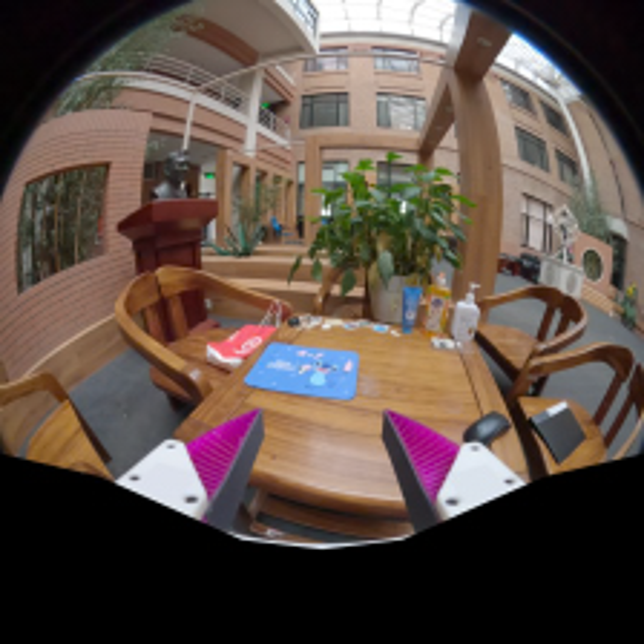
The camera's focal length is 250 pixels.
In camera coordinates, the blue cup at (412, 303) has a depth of 0.80 metres.
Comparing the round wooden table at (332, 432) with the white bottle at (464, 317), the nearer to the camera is the round wooden table.
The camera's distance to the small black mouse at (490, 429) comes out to 0.37 metres.
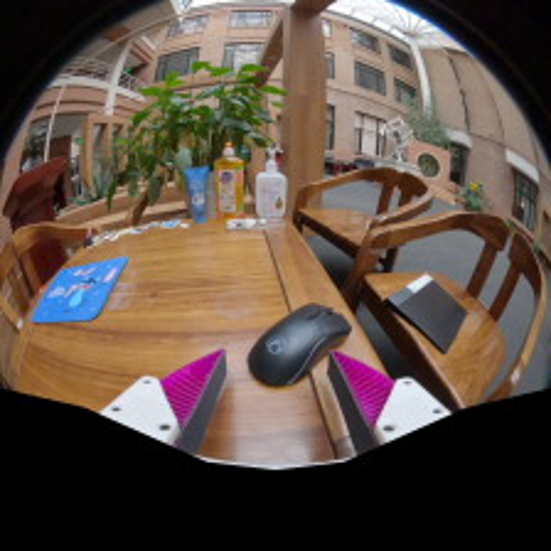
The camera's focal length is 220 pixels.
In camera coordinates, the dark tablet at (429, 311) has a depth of 0.50 metres.
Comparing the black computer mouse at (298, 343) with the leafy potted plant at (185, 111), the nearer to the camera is the black computer mouse.
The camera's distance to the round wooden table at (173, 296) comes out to 0.30 metres.
